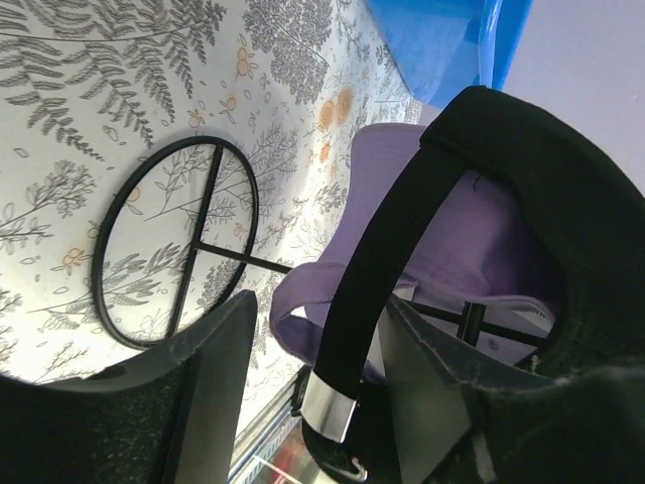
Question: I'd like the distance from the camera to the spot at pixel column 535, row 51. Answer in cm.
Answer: 69.4 centimetres

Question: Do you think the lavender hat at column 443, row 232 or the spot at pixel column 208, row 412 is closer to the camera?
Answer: the spot at pixel column 208, row 412

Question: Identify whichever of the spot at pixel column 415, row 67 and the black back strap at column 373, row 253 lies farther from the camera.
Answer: the spot at pixel column 415, row 67

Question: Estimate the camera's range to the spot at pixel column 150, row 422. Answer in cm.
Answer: 6.2 centimetres

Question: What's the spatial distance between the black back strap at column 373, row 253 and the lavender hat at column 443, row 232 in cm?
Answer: 3.3 centimetres

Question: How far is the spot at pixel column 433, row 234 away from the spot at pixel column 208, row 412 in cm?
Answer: 9.6 centimetres

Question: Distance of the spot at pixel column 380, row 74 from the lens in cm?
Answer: 47.4 centimetres

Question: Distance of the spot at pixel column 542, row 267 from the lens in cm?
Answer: 13.7 centimetres

